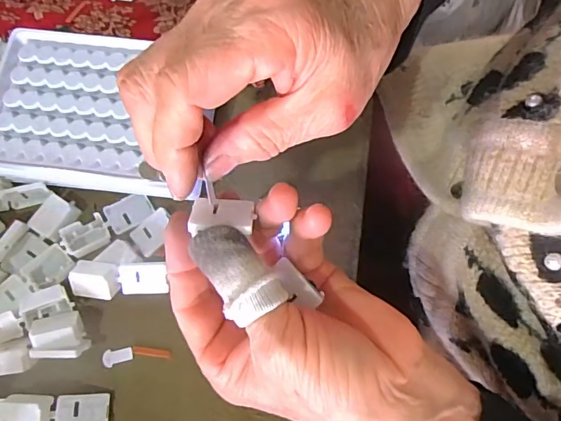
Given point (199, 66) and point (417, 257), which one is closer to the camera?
point (199, 66)

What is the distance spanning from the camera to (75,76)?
0.283 metres

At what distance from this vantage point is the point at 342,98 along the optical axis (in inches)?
7.01

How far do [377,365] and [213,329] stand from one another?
74 millimetres

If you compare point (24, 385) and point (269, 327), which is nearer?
point (269, 327)

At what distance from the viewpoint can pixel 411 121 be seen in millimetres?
363

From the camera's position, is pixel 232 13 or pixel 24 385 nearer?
pixel 232 13

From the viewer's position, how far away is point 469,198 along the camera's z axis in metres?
0.228

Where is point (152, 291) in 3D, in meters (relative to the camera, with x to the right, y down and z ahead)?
(-0.075, 0.048, 0.273)

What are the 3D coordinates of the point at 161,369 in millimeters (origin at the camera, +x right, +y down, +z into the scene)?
(-68, 92, 266)

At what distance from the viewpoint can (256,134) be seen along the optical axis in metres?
0.184

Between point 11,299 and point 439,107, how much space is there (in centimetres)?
32.6

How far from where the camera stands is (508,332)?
26.1cm

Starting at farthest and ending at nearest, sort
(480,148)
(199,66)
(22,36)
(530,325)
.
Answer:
(22,36) → (530,325) → (480,148) → (199,66)

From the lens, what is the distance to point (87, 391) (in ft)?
0.862

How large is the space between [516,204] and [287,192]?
0.349 ft

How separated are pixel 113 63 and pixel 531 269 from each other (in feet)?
0.847

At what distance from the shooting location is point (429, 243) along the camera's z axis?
0.306 m

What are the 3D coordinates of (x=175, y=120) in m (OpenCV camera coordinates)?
(-0.035, -0.030, 0.155)

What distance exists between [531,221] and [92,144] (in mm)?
234

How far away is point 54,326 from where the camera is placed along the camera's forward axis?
256 millimetres

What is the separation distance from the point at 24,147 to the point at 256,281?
17.8cm

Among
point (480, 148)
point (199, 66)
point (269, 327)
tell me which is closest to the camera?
point (199, 66)
